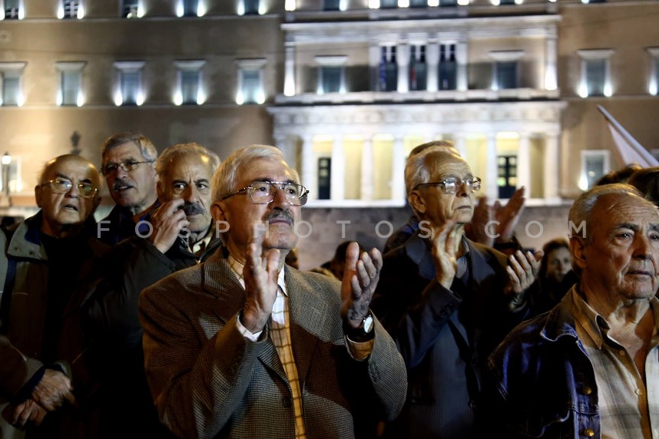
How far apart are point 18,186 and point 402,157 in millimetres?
16631

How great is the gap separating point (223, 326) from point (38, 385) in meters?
1.42

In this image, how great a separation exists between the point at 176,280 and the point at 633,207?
1.87 meters

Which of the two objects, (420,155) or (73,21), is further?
(73,21)

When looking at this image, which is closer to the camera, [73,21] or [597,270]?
[597,270]

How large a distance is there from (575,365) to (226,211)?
152 centimetres

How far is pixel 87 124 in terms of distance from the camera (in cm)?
3311

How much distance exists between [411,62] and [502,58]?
3.91 metres

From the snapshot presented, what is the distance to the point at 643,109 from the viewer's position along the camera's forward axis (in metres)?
30.9

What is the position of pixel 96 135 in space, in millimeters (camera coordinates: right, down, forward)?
(-10159, -3664, 32878)

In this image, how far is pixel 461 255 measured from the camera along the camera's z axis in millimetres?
3990

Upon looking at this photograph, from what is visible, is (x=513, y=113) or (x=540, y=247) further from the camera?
(x=513, y=113)

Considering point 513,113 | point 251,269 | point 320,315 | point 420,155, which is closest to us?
point 251,269

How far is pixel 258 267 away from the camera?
2.48 metres

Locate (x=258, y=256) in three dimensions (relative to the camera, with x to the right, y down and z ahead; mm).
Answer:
(-237, 124, 2503)

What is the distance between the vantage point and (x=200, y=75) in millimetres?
33297

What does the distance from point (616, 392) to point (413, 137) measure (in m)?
30.4

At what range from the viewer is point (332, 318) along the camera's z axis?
3024mm

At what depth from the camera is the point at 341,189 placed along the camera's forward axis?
33.0 m

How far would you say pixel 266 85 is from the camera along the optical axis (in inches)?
1300

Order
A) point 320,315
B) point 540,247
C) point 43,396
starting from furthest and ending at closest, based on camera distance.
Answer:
point 540,247, point 43,396, point 320,315

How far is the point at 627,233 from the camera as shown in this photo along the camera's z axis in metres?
3.03

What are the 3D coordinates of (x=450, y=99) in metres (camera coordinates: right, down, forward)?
(5.11, -5.07, 31.59)
